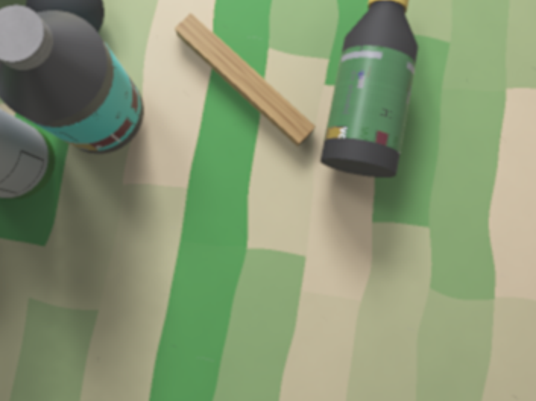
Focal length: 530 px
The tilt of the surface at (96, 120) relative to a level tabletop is 90 deg.
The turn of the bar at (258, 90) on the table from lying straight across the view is 43 deg.
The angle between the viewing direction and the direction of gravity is 5 deg.
